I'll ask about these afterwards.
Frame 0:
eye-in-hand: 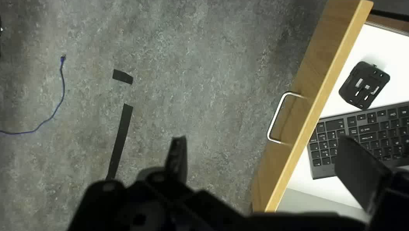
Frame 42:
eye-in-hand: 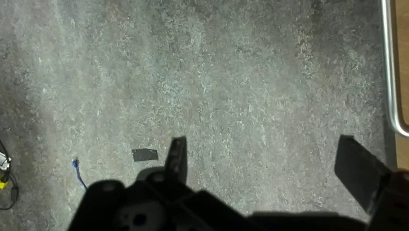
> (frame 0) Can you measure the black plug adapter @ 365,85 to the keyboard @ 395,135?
5.4 in
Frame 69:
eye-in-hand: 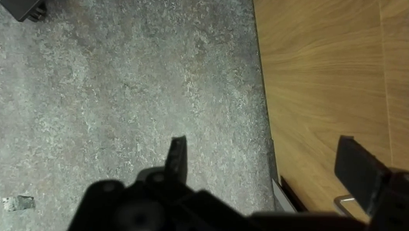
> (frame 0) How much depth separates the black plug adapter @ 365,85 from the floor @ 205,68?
31.6 in
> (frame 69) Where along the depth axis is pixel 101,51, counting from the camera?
33.6 in
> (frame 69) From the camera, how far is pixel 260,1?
29.8 in
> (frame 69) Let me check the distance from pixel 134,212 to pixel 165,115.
30.8 in
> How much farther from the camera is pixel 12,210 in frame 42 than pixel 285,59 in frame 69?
24.5 in
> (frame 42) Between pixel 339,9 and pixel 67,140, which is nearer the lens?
Pixel 339,9
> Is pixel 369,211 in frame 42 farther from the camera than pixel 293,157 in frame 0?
Nope
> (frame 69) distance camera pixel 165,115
34.9 in
